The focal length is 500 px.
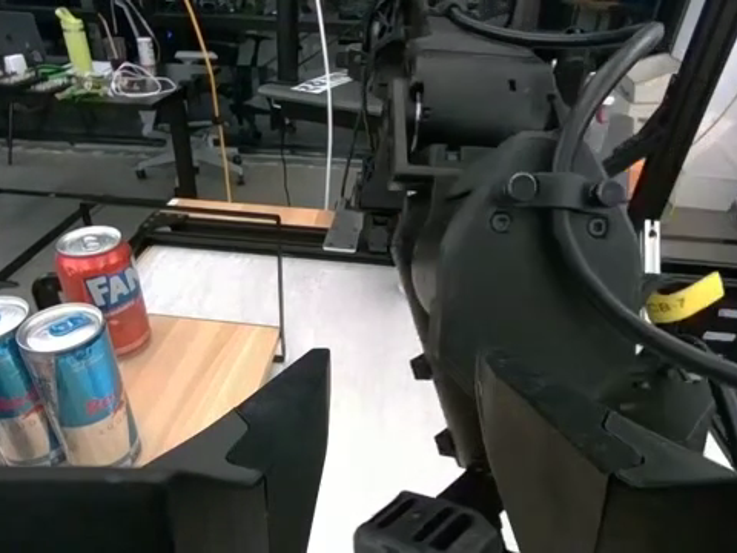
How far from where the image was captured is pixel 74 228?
2340 millimetres

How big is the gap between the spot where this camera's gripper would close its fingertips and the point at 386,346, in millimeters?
478

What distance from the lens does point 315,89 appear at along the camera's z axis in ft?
3.43

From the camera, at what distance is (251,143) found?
3.27 meters

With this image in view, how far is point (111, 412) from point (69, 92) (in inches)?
68.59

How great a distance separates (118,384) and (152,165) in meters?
2.82

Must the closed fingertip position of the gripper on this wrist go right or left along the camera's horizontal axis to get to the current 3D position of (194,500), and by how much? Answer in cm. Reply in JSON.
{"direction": "left", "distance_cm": 2.0}

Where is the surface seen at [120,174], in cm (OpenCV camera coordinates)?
(-145.4, -59.8, 286.0)

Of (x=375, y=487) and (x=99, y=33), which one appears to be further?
(x=99, y=33)

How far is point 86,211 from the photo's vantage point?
7.895 ft

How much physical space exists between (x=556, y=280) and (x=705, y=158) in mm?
3449

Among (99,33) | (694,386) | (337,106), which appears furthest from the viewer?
(99,33)

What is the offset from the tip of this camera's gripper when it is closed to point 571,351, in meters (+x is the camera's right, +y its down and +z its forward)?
(0.049, 0.001, 0.029)

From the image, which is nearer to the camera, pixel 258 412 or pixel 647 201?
pixel 258 412

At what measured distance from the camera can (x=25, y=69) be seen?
185.3 centimetres

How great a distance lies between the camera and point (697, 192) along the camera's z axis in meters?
3.02

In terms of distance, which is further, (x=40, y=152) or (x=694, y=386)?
(x=40, y=152)

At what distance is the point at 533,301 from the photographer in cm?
13.7

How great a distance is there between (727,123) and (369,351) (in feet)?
10.35

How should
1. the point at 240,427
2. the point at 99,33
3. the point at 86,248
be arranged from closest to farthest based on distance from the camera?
the point at 240,427
the point at 86,248
the point at 99,33

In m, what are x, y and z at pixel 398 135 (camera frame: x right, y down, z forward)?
(0.011, -0.052, 0.185)

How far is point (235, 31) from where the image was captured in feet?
9.93

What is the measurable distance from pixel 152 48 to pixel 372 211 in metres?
1.75

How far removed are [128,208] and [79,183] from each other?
1.567 feet

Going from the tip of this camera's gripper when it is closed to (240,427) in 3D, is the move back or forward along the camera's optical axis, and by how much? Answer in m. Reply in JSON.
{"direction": "back", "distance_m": 0.042}

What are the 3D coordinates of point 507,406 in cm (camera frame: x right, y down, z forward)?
(2.4, 2.3, 8.8)

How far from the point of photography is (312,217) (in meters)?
0.83
